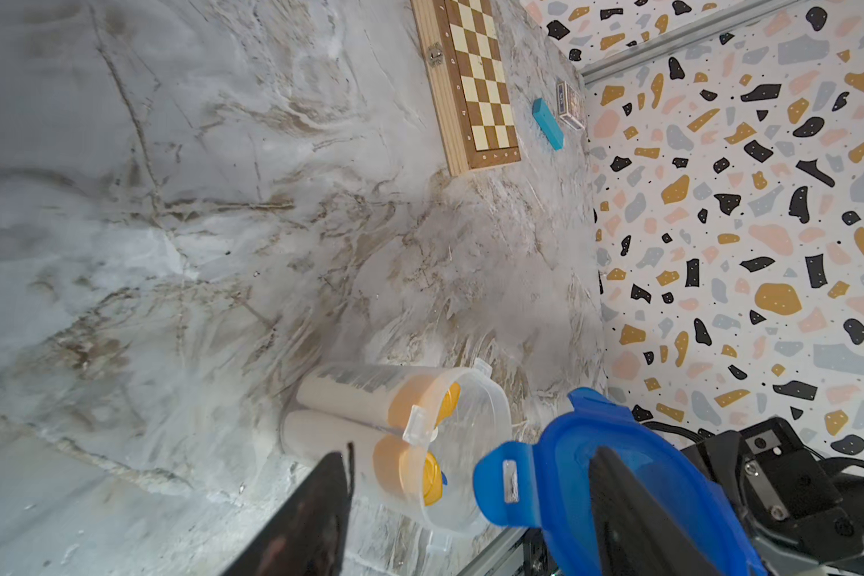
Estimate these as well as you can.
Distance, please: fingertips to the lid at (531, 482). I need it in inches.
about 2.5 in
